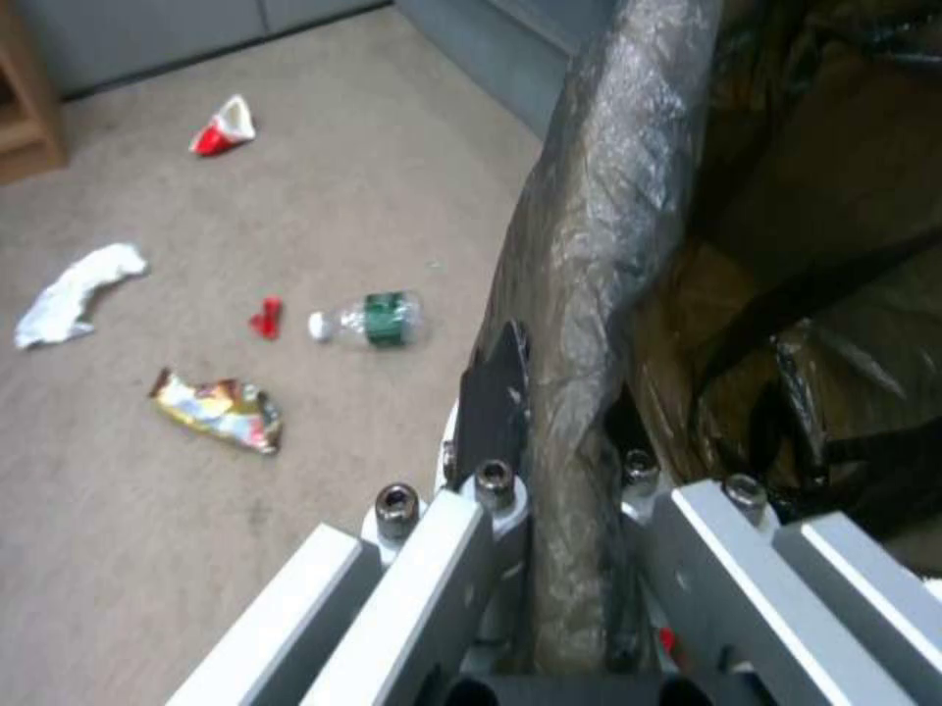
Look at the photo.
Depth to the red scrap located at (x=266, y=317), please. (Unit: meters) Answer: 0.760 meters.
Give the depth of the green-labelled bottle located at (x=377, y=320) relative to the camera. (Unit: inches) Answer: 26.9 inches.
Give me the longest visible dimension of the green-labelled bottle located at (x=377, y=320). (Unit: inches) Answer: 7.0 inches.
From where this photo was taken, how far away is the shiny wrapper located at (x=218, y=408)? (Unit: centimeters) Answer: 65.4 centimeters.
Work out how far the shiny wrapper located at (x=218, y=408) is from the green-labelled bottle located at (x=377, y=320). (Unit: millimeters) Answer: 231 millimeters.
